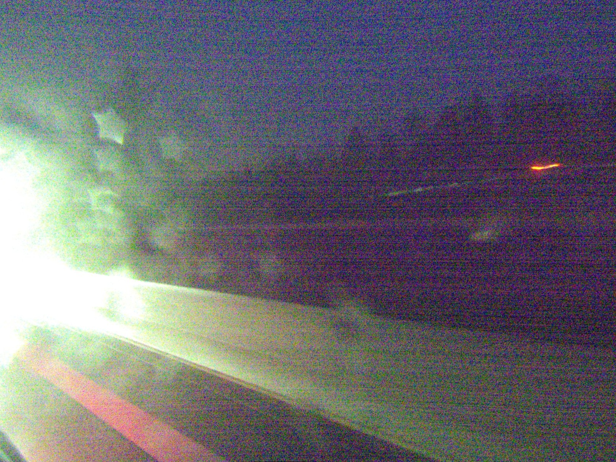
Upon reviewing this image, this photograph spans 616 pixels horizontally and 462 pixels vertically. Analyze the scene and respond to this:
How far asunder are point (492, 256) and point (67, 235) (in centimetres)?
1191

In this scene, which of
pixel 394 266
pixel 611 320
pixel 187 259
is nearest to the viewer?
pixel 611 320

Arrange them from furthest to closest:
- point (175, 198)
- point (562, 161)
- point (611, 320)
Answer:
1. point (175, 198)
2. point (562, 161)
3. point (611, 320)

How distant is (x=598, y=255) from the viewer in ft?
10.1

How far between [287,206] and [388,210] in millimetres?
1620

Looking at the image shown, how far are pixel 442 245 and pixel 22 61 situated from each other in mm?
3629

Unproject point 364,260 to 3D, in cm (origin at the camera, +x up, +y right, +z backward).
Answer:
(-30, 59, -410)

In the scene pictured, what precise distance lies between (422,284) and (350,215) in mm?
1922

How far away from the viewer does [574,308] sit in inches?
103

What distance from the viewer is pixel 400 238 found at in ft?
14.3

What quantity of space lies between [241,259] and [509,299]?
3.34m

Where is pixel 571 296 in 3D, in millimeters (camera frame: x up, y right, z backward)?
(-442, 1827, -2786)

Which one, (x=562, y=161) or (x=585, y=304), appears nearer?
(x=585, y=304)

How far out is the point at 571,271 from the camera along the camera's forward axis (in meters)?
2.98

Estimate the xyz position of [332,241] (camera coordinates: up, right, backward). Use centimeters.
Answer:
(-13, 31, -487)

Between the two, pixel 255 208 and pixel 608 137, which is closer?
pixel 255 208

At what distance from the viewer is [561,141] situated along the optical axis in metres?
33.2

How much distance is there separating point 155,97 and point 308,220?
4.37 m

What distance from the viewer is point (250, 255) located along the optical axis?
527 centimetres

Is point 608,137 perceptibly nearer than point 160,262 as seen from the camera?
No

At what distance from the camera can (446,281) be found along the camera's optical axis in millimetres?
3383

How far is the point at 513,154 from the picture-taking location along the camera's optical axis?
37604 millimetres

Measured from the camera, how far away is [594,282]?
9.47 feet
